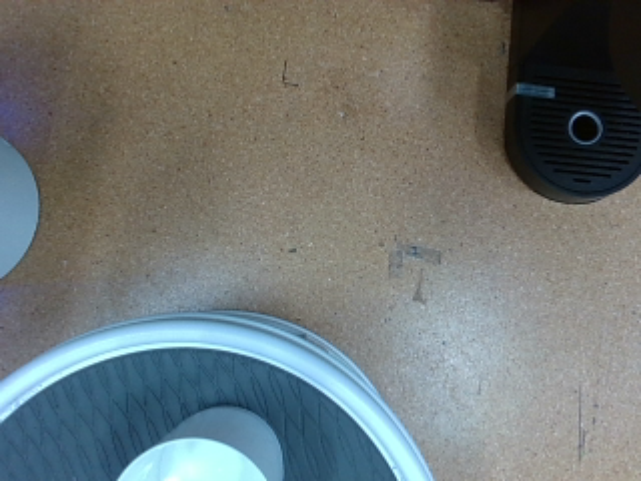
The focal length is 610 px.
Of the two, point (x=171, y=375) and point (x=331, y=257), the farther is point (x=331, y=257).
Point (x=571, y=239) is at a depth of 52.8 cm.
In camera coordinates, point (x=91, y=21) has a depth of 53.7 cm.
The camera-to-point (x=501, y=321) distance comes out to 52.0 cm.
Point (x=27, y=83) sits 53.1 cm from the camera.
